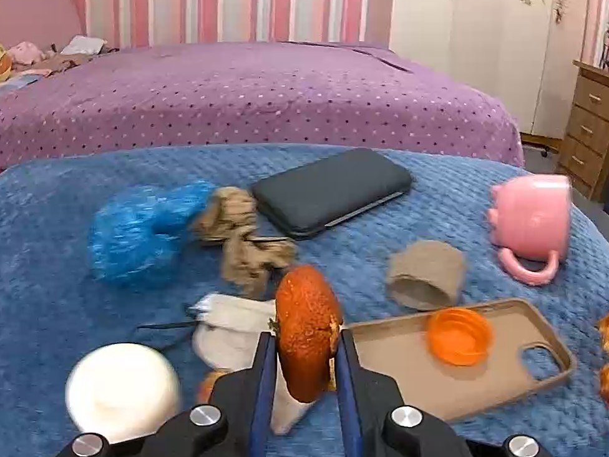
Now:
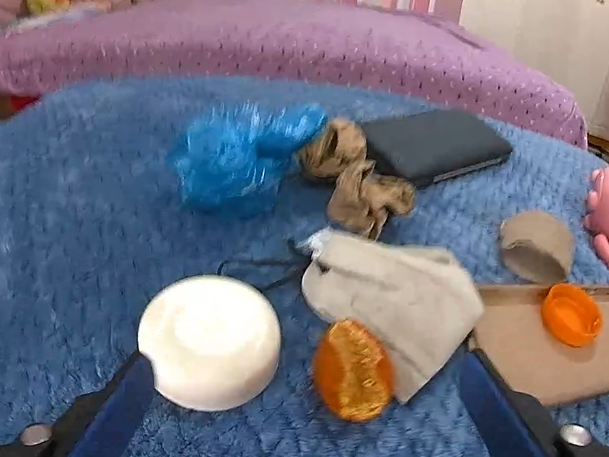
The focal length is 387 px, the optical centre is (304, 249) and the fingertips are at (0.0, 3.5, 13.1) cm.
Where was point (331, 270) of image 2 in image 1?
[216, 327]
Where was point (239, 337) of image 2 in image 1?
[141, 391]
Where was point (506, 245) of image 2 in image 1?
[389, 280]
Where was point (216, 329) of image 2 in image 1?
[123, 386]
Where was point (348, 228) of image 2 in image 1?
[237, 287]
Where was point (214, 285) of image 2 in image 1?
[121, 351]
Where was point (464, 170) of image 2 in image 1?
[360, 210]
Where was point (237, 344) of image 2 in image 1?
[140, 397]
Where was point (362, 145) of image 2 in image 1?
[250, 209]
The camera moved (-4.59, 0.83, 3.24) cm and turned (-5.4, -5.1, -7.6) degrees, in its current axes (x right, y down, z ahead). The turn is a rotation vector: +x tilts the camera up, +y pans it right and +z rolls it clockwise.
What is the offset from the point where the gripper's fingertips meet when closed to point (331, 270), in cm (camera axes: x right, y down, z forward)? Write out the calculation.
Same point in image 1: (216, 327)
Lens distortion: small
With the camera's turn undone = (216, 327) rotated by (5.4, 5.1, 7.6) degrees = (246, 279)
Disparity in x = 246 - 331 = -85 px
Pixels from centre = 246 - 304 = -58 px
Depth = (focal length * move right - pixels from centre * move ahead) / disparity = (387 * (-4.59) - (-58) * 3.24) / (-85) = (-1776.33 - (-187.92)) / (-85) = -1588.41 / (-85) = 18.7 cm
Right of the camera = (x - centre x) * depth / focal length = (331 - 304) * 18.7 / 387 = 1.3 cm
Down from the camera = (y - centre y) * depth / focal length = (270 - 249) * 18.7 / 387 = 1.0 cm
Offset = (right, down, depth) - fingertips = (1.3, 1.0, 18.7) - (0.0, 3.5, 13.1) = (1.3, -2.5, 5.6) cm
Between the fingers? no
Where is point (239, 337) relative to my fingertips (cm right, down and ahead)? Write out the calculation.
Same point in image 1: (141, 391)
Lens distortion: too large to triangulate
Estimated depth ~ 14.3 cm
Right of the camera = (x - centre x) * depth / focal length = (239 - 304) * 14.3 / 387 = -2.4 cm
Down from the camera = (y - centre y) * depth / focal length = (337 - 249) * 14.3 / 387 = 3.3 cm
Offset = (right, down, depth) - fingertips = (-2.4, 3.3, 14.3) - (0.0, 3.5, 13.1) = (-2.4, -0.2, 1.2) cm
Between the fingers? maybe
